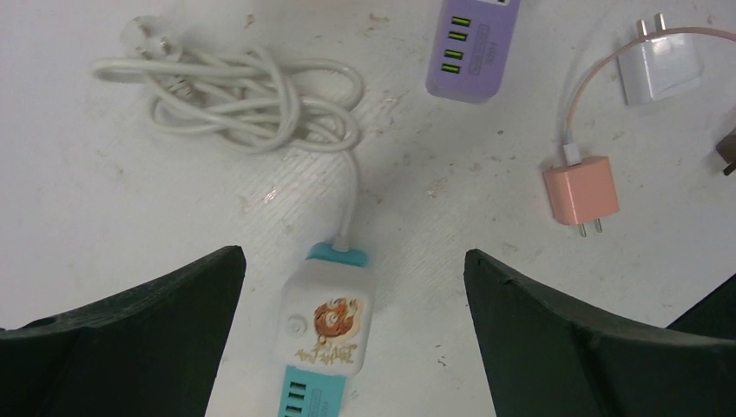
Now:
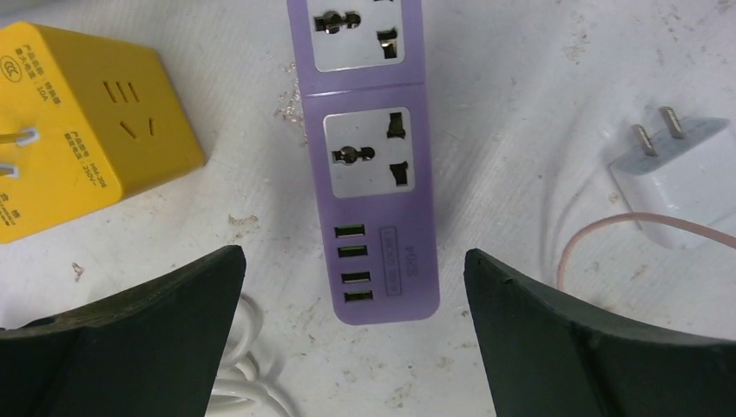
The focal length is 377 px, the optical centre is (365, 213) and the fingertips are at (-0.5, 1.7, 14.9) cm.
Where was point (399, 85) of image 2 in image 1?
out of view
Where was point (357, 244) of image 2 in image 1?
[462, 32]
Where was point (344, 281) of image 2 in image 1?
[445, 56]
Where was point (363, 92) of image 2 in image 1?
out of view
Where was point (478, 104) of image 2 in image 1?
out of view
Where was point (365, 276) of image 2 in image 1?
[459, 56]
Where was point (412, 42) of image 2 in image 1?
out of view
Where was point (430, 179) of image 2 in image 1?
[519, 4]
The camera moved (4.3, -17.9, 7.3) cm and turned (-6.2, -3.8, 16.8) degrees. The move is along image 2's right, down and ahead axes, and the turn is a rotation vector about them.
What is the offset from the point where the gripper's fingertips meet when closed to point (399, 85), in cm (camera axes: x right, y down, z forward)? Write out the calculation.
In image 1: out of view, so can't triangulate
Estimated depth ≈ 14.2 cm
Right of the camera = (x - centre x) × depth / focal length = (399 - 365) × 14.2 / 377 = 1.3 cm
Down from the camera = (y - centre y) × depth / focal length = (85 - 213) × 14.2 / 377 = -4.8 cm
From the fingertips = (right, down, depth) - fingertips = (1.3, -4.8, 14.2) - (-0.5, 1.7, 14.9) = (1.8, -6.5, -0.7) cm
Is that point where the fingertips would close? no
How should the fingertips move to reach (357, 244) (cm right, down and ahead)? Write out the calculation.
In image 1: (462, 32)
Lens distortion: small
Corrected for the turn = (462, 32) rotated by (6.2, 3.8, -16.8) degrees = (428, -50)
Shift in y = -50 - 244 = -294 px
Pixels from centre = -50 - 213 = -263 px
Depth = (focal length × move down - pixels from centre × move ahead) / shift = (377 × (-17.9) - (-263) × 7.3) / (-294) = (-6748.3 - (-1919.9)) / (-294) = -4828.4 / (-294) = 16.4 cm
Right of the camera = (x - centre x) × depth / focal length = (357 - 365) × 16.4 / 377 = -0.3 cm
Down from the camera = (y - centre y) × depth / focal length = (244 - 213) × 16.4 / 377 = 1.3 cm
From the fingertips = (right, down, depth) - fingertips = (-0.3, 1.3, 16.4) - (-0.5, 1.7, 14.9) = (0.2, -0.4, 1.5) cm
Is that point where the fingertips would close? maybe
